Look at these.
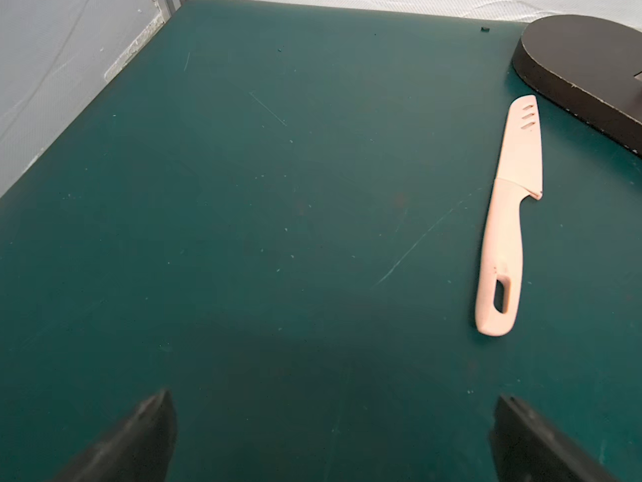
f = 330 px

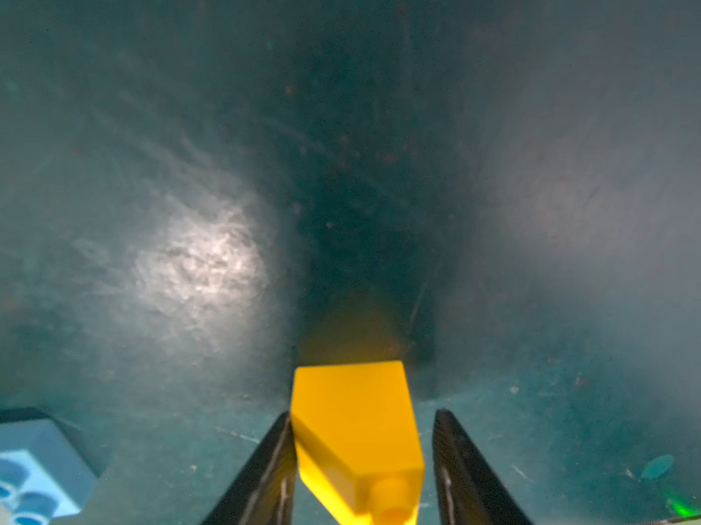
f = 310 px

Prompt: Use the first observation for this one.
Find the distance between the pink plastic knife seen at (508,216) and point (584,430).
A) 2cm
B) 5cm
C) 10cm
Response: C) 10cm

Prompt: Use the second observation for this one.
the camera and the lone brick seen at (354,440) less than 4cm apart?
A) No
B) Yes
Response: A) No

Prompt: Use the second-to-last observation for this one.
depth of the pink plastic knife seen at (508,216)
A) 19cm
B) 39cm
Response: A) 19cm

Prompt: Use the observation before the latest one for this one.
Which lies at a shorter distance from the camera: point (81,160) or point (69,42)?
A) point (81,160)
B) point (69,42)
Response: A) point (81,160)

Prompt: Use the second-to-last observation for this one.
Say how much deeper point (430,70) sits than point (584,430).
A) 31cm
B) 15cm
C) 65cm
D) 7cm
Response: B) 15cm

